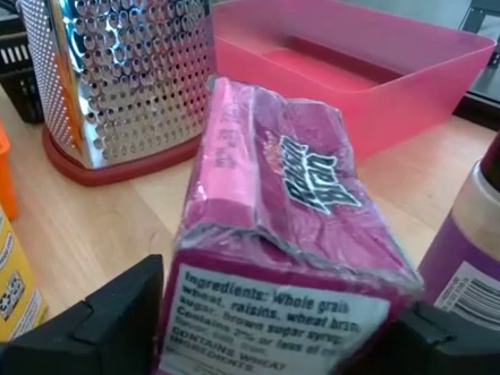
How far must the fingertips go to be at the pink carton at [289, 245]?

Around 4.6 centimeters

